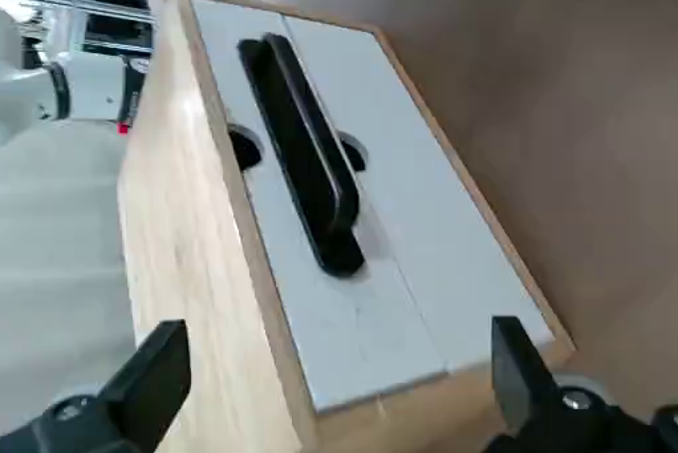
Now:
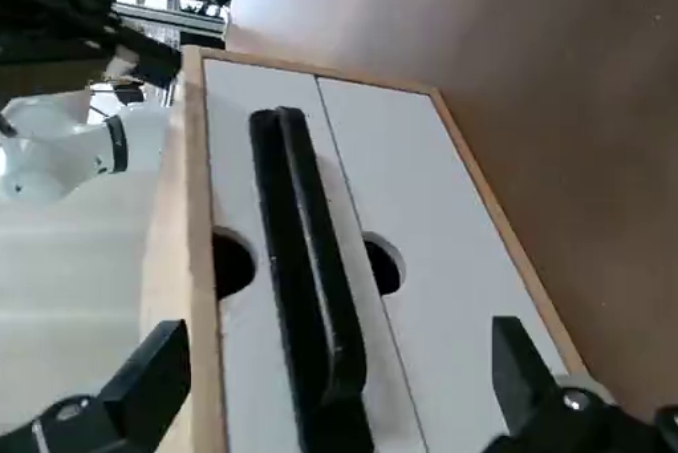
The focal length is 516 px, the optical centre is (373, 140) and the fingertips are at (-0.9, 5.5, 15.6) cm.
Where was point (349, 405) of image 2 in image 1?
[346, 235]
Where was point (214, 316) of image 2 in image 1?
[241, 181]
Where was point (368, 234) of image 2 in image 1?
[339, 132]
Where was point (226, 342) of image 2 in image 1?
[253, 199]
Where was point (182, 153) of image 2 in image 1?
[187, 70]
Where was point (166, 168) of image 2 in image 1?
[155, 92]
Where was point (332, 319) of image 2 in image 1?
[334, 174]
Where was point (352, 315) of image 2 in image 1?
[347, 173]
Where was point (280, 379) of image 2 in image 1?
[296, 222]
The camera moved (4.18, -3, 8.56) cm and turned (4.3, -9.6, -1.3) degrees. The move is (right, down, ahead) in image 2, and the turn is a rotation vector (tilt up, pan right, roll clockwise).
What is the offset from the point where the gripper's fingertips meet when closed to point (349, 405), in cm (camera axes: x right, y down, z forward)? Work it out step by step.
In image 1: (346, 235)
Lens distortion: small
Without the rotation = (346, 235) rotated by (-4.3, 9.6, 1.3) degrees = (430, 277)
Shift in y = 277 - 405 = -128 px
Pixels from centre = 277 - 140 = 137 px
Depth = (focal length × move down - pixels from centre × move ahead) / shift = (516 × (-3) - 137 × 8.56) / (-128) = (-1548 - 1172.72) / (-128) = -2720.72 / (-128) = 21.3 cm
Right of the camera = (x - centre x) × depth / focal length = (349 - 373) × 21.3 / 516 = -1.0 cm
Down from the camera = (y - centre y) × depth / focal length = (405 - 140) × 21.3 / 516 = 10.9 cm
From the fingertips = (right, down, depth) - fingertips = (-1.0, 10.9, 21.3) - (-0.9, 5.5, 15.6) = (-0.1, 5.4, 5.7) cm
Between the fingers? no
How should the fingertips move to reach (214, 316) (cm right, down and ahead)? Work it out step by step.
In image 1: (241, 181)
Lens distortion: small
Without the rotation = (241, 181) rotated by (-4.3, 9.6, 1.3) degrees = (328, 217)
Shift in x = 328 - 214 = 114 px
Pixels from centre = 328 - 373 = -45 px
Depth = (focal length × move right - pixels from centre × move ahead) / shift = (516 × 4.18 - (-45) × 8.56) / 114 = (2156.88 - (-385.2)) / 114 = 2542.08 / 114 = 22.3 cm
Right of the camera = (x - centre x) × depth / focal length = (214 - 373) × 22.3 / 516 = -6.9 cm
Down from the camera = (y - centre y) × depth / focal length = (316 - 140) × 22.3 / 516 = 7.6 cm
From the fingertips = (right, down, depth) - fingertips = (-6.9, 7.6, 22.3) - (-0.9, 5.5, 15.6) = (-6.0, 2.1, 6.7) cm
Between the fingers? no
